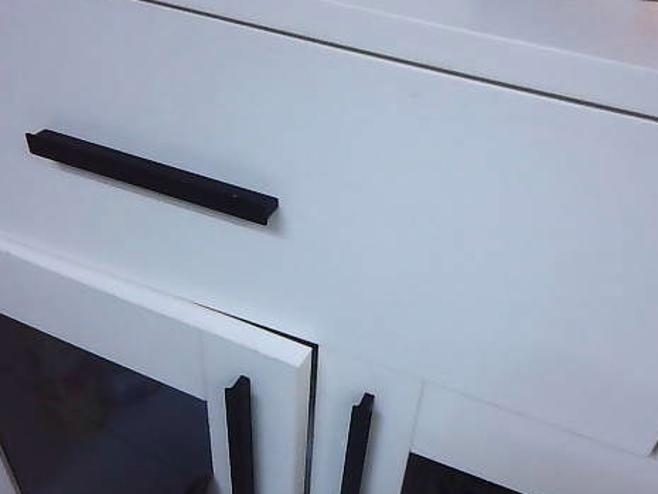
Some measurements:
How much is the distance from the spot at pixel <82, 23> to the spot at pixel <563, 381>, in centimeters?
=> I get 30.8 cm.
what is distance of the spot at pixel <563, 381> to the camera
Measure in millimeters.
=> Around 337 mm.
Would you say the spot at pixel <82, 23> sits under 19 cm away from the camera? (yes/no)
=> no
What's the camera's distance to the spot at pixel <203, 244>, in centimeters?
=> Approximately 38.7 cm.
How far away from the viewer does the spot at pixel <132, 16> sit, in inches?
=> Somewhere near 12.5 in.
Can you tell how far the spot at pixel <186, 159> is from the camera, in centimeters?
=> It's 35.4 cm away.
